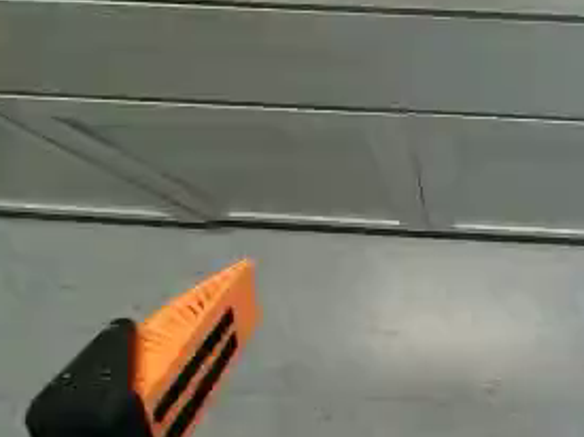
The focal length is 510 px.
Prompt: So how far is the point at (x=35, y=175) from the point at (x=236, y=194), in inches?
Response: about 11.6 inches

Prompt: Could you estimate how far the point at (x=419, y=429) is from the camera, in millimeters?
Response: about 1007 millimeters

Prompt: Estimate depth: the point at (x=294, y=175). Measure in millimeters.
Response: about 746 millimeters

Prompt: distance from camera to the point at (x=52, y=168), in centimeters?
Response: about 87.8 centimeters

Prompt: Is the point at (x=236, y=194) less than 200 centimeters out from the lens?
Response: yes

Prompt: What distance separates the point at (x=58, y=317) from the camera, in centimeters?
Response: about 126.8 centimeters

